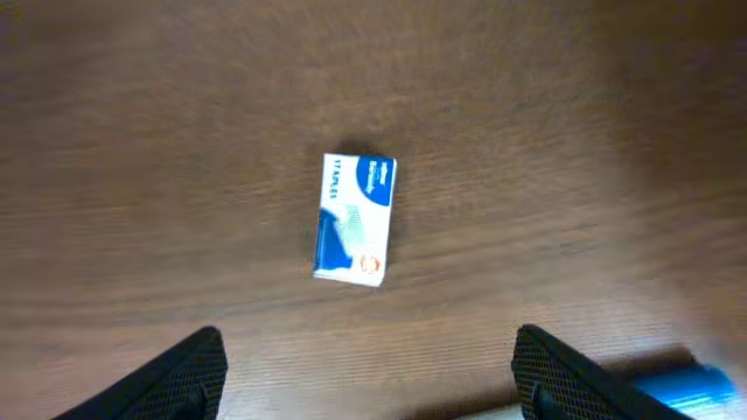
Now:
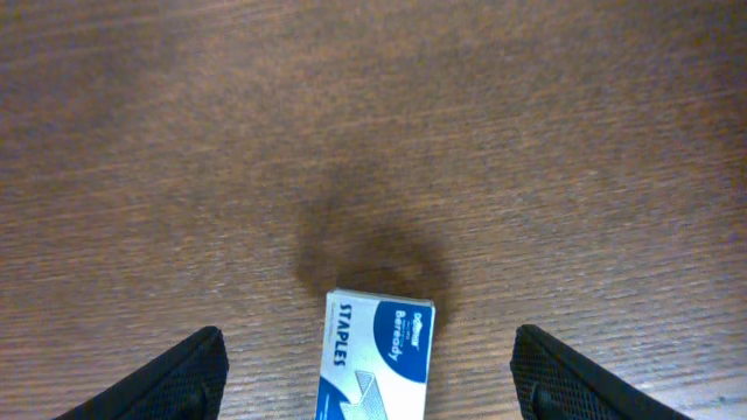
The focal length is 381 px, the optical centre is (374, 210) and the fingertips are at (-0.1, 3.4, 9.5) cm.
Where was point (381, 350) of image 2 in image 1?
[360, 187]
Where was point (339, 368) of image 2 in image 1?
[333, 199]
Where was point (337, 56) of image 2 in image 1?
out of view
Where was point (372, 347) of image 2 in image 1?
[355, 185]
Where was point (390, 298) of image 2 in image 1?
[367, 155]
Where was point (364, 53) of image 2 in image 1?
out of view
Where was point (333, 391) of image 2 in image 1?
[329, 215]
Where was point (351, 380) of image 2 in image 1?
[341, 208]
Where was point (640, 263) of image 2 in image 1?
[537, 137]
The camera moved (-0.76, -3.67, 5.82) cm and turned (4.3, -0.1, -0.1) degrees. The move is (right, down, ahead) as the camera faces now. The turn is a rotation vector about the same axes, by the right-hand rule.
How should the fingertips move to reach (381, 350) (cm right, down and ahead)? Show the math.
Same point in image 1: (360, 187)
Lens distortion: small
Without the rotation = (360, 187) rotated by (-4.3, 0.1, 0.1) degrees = (361, 216)
Shift in y = 216 − 350 = -134 px
Pixels from centre = 216 − 210 = 6 px
Depth = (focal length × move down − pixels from centre × move ahead) ÷ shift = (381 × (-3.67) − 6 × 5.82) ÷ (-134) = (-1398.27 − 34.92) ÷ (-134) = -1433.19 ÷ (-134) = 10.7 cm
Right of the camera = (x − centre x) × depth ÷ focal length = (381 − 374) × 10.7 ÷ 381 = 0.2 cm
Down from the camera = (y − centre y) × depth ÷ focal length = (350 − 210) × 10.7 ÷ 381 = 3.9 cm
From the fingertips = (right, down, depth) − fingertips = (0.2, 3.9, 10.7) − (-0.1, 3.4, 9.5) = (0.3, 0.5, 1.2) cm
If I closed now, would that point be between the fingertips? maybe
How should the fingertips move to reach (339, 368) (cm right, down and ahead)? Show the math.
Same point in image 1: (333, 199)
Lens distortion: small
Without the rotation = (333, 199) rotated by (-4.3, 0.1, 0.1) degrees = (334, 228)
Shift in y = 228 − 368 = -140 px
Pixels from centre = 228 − 210 = 18 px
Depth = (focal length × move down − pixels from centre × move ahead) ÷ shift = (381 × (-3.67) − 18 × 5.82) ÷ (-140) = (-1398.27 − 104.76) ÷ (-140) = -1503.03 ÷ (-140) = 10.7 cm
Right of the camera = (x − centre x) × depth ÷ focal length = (339 − 374) × 10.7 ÷ 381 = -1.0 cm
Down from the camera = (y − centre y) × depth ÷ focal length = (368 − 210) × 10.7 ÷ 381 = 4.4 cm
From the fingertips = (right, down, depth) − fingertips = (-1.0, 4.4, 10.7) − (-0.1, 3.4, 9.5) = (-0.9, 1.0, 1.2) cm
If I closed now, would that point be between the fingertips? maybe
